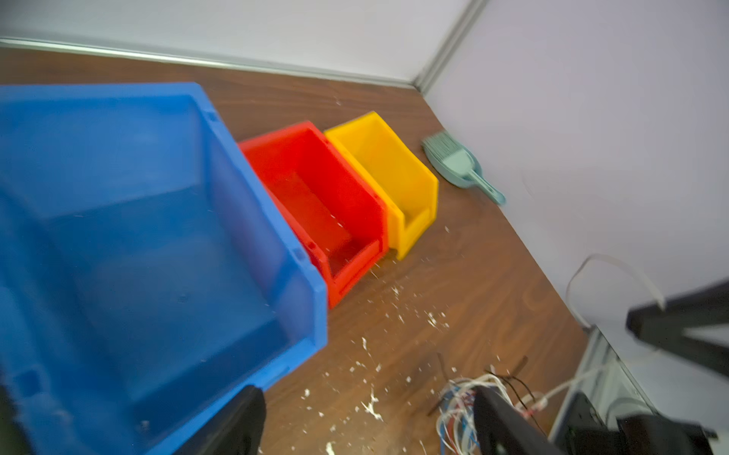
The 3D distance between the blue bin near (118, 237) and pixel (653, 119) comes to 0.770 m.
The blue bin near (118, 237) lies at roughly 0.247 m from the camera.
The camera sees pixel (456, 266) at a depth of 0.455 m.
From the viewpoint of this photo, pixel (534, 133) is 0.561 m away.
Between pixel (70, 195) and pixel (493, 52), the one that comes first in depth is pixel (70, 195).
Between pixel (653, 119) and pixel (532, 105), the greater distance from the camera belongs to pixel (532, 105).
